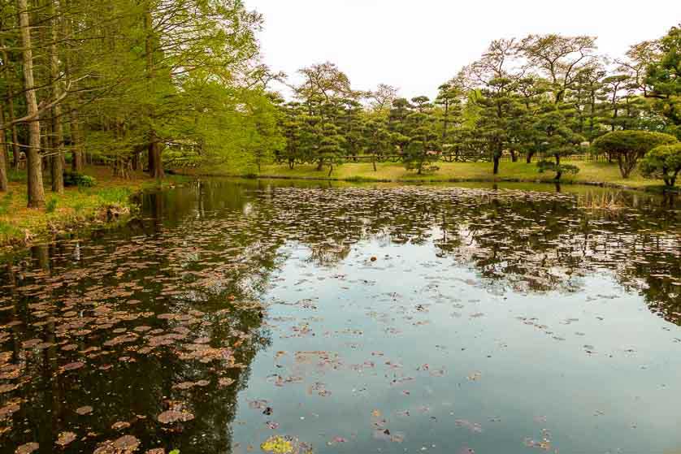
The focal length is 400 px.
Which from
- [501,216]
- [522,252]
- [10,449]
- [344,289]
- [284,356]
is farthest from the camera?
[501,216]

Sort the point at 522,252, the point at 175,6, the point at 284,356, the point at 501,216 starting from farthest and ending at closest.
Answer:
the point at 175,6
the point at 501,216
the point at 522,252
the point at 284,356

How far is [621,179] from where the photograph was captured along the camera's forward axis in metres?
31.9

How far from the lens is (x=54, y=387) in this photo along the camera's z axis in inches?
168

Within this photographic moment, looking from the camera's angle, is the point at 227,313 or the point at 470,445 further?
the point at 227,313

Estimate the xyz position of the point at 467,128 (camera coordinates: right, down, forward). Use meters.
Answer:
(13.50, -10.44, 42.88)

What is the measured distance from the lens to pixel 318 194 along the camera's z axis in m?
26.9

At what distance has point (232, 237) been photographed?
40.3 feet

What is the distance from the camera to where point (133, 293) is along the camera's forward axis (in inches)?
281

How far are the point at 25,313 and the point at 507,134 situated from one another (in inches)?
1606

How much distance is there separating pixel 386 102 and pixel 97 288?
242 ft

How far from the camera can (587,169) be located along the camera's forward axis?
124ft

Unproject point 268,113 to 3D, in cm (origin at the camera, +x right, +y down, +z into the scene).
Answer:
(-741, -1172, 4159)

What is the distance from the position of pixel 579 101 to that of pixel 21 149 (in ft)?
180

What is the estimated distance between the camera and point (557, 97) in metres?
42.7

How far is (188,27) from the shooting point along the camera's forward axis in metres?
22.9

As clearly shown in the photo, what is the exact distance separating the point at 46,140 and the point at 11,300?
1612cm

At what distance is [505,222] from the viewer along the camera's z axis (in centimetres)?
1515

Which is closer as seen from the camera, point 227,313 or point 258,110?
point 227,313

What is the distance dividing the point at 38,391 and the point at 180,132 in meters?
24.5

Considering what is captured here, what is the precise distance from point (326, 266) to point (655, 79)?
37.3m

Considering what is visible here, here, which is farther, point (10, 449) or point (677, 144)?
point (677, 144)

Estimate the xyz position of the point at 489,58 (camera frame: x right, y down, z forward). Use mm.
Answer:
(17058, -19336, 46188)
